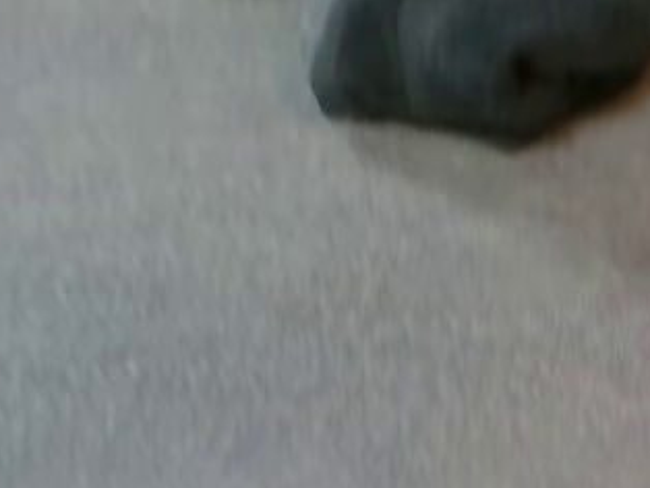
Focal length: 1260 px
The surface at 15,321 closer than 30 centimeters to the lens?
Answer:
no
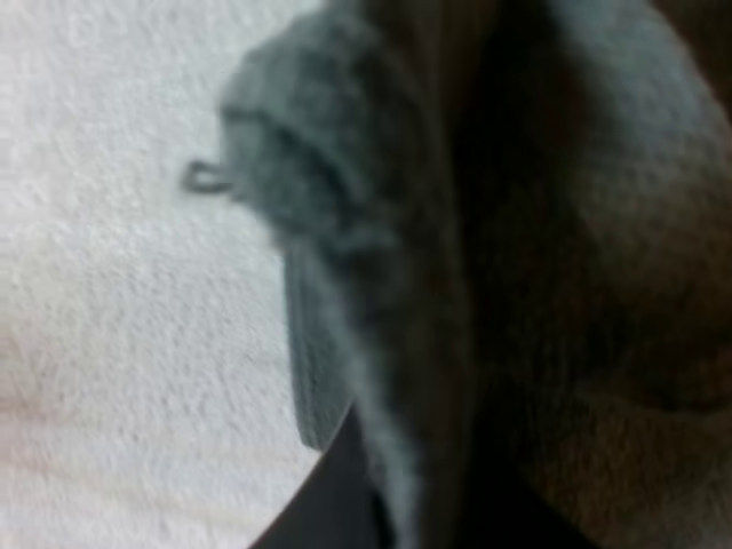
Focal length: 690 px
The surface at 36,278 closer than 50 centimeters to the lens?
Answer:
yes
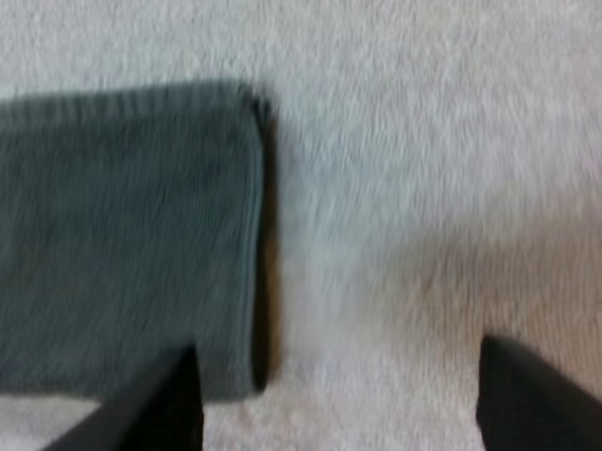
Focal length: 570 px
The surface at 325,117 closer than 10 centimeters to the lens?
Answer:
no
